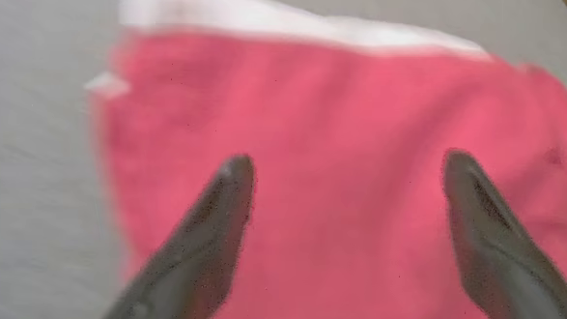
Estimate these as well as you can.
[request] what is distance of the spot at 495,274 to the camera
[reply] 0.076 m
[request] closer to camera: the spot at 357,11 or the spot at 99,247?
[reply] the spot at 99,247
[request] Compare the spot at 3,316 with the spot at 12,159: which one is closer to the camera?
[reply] the spot at 3,316
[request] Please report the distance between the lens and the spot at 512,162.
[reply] 0.215 m
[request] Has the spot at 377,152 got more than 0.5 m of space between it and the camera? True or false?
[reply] false
